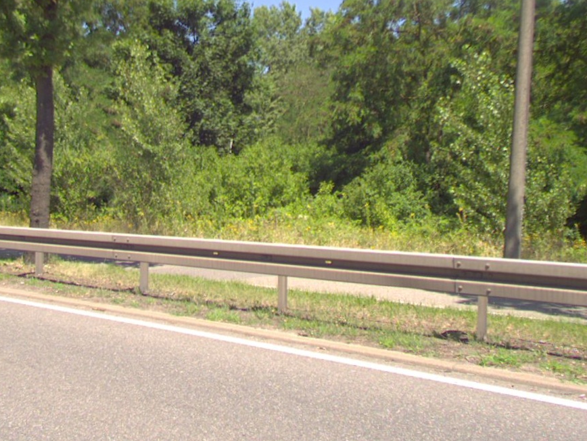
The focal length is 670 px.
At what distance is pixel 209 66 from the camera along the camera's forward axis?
27.6m

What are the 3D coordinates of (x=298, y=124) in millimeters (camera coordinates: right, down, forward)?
(253, -5398, 39286)

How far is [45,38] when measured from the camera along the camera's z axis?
9.90m

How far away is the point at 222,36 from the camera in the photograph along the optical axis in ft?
95.5

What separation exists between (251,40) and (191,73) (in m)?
4.77

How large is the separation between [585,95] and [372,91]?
275 inches

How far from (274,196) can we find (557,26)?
8375mm

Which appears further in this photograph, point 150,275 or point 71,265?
point 71,265

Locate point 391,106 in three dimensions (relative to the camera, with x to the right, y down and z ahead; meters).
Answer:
(3.65, -4.21, 26.43)

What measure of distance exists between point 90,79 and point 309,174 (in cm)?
1053

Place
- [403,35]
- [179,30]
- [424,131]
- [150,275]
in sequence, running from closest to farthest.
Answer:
[150,275]
[424,131]
[403,35]
[179,30]

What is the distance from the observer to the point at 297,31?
4938cm

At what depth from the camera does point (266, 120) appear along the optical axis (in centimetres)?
4194

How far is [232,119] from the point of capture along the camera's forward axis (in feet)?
101

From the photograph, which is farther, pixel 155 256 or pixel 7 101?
pixel 7 101

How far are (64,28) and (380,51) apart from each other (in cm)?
1630

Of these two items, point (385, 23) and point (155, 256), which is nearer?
point (155, 256)

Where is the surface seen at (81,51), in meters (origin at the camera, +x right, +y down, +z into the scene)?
(-3.52, -2.72, 10.74)

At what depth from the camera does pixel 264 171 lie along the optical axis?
69.3 ft

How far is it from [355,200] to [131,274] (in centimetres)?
1033

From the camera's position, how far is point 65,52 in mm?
9699

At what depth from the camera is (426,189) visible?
21134 millimetres

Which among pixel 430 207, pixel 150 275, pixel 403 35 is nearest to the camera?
pixel 150 275
